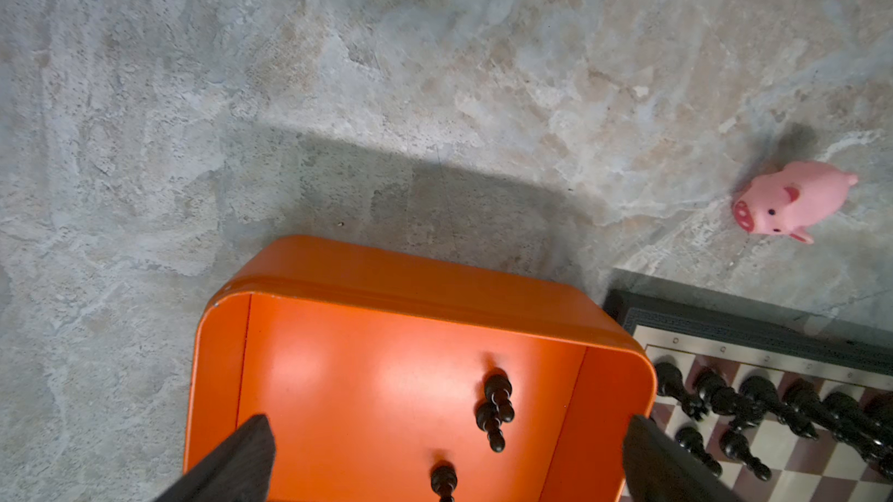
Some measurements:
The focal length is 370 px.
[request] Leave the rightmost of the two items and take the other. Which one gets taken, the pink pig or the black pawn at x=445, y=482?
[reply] The black pawn
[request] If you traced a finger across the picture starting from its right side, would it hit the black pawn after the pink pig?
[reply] Yes
